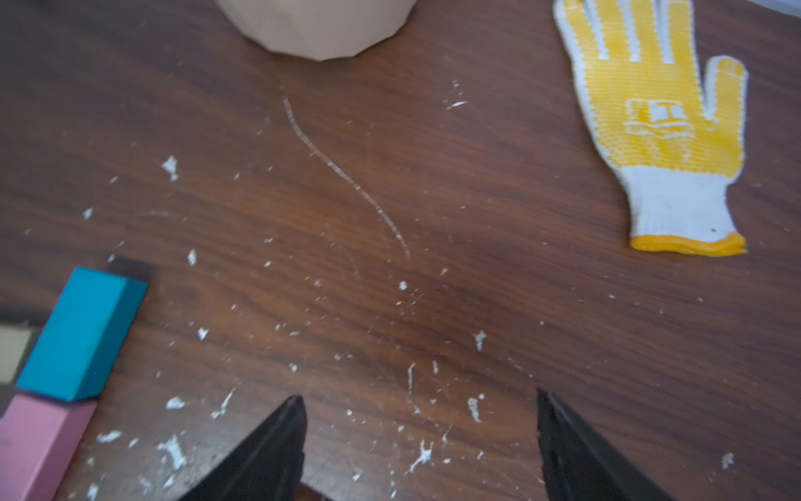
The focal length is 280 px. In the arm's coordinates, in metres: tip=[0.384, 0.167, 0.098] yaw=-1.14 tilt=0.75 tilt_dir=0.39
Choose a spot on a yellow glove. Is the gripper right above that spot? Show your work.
Yellow glove: pixel (666, 129)
Where the gripper would land: (409, 381)
Offset right in the image ≈ 0.184 m
Offset up in the image ≈ 0.161 m
Image right, in the arm's axes = (cos(yaw), sin(yaw)) = (cos(-1.14), sin(-1.14)) = (0.418, -0.909)
Image up, in the arm's axes = (-sin(yaw), cos(yaw)) = (0.909, 0.418)
Move = offset right × image right + offset up × image up = 0.184 × (0.418, -0.909) + 0.161 × (0.909, 0.418) = (0.223, -0.100) m
New position = tip + move = (0.384, 0.167) + (0.223, -0.100) = (0.607, 0.067) m
Length of the move = √(0.223² + (-0.100)²) = 0.244 m
Lined up (within 0.02 m)? 0.244 ≥ 0.02, so no
